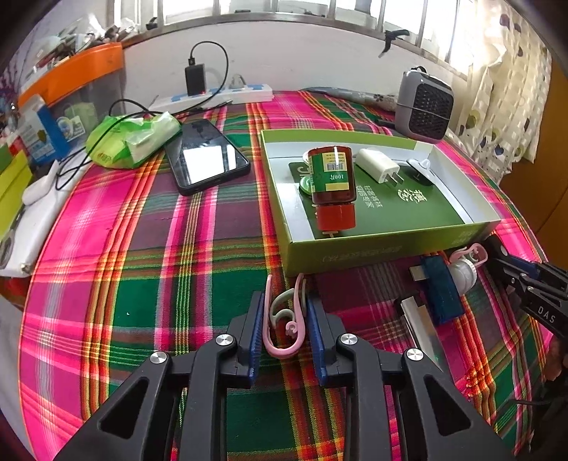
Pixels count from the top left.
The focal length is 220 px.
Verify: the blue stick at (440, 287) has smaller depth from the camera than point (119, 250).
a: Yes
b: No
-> a: Yes
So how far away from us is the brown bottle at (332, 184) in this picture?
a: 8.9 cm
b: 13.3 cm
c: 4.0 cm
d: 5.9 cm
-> b: 13.3 cm
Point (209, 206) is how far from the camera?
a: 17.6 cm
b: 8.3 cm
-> a: 17.6 cm
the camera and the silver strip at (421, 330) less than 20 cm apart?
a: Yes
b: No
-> a: Yes
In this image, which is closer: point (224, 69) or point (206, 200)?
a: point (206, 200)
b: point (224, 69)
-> a: point (206, 200)
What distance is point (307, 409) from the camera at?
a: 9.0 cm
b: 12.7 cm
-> a: 9.0 cm
